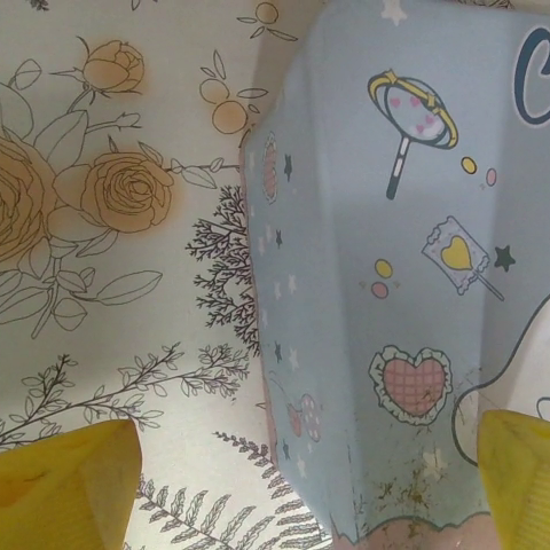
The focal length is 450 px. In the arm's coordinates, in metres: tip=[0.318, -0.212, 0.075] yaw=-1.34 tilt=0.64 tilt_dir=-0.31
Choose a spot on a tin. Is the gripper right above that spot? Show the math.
Tin: pixel (409, 229)
Where the gripper would land: (242, 392)
Offset right in the image ~ 0.018 m
Offset up in the image ~ 0.043 m
Image right, in the arm's axes = (cos(yaw), sin(yaw)) = (cos(-1.34), sin(-1.34)) = (0.229, -0.973)
Image up, in the arm's axes = (-sin(yaw), cos(yaw)) = (0.973, 0.229)
Move = offset right * image right + offset up * image up = 0.018 * (0.229, -0.973) + 0.043 * (0.973, 0.229) = (0.046, -0.008) m
New position = tip + move = (0.318, -0.212) + (0.046, -0.008) = (0.364, -0.220) m
Distance to move = sqrt(0.046**2 + (-0.008)**2) = 0.047 m
Lined up (within 0.02 m)? 0.047 >= 0.02, so no
